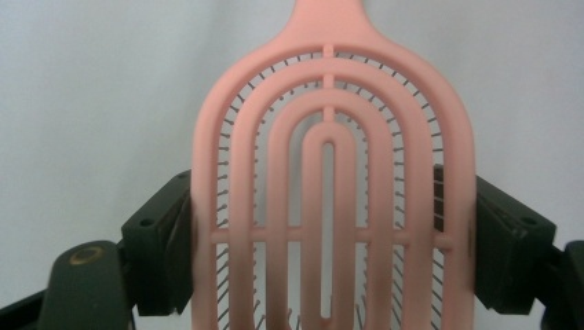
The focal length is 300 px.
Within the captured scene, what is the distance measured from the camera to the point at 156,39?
0.165 meters

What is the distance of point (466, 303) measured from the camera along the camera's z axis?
0.071 metres

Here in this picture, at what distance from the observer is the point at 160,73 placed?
16.5cm

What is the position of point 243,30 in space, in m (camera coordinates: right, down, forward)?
(-0.028, -0.075, 0.167)

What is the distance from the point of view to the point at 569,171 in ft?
0.567

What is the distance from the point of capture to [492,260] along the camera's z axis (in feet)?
0.222

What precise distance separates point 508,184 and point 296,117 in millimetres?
159

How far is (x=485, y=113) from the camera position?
0.172 metres

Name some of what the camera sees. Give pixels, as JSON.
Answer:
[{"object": "hairbrush", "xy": [331, 171]}]

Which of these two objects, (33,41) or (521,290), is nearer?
(521,290)

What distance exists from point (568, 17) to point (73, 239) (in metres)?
0.309

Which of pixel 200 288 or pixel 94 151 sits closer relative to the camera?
pixel 200 288

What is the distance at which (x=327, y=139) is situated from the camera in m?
0.076

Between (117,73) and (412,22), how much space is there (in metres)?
0.169

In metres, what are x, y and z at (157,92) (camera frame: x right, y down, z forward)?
(-0.074, -0.040, 0.164)

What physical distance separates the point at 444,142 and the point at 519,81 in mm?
141

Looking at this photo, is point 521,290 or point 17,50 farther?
point 17,50

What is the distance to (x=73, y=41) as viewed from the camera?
0.163 meters
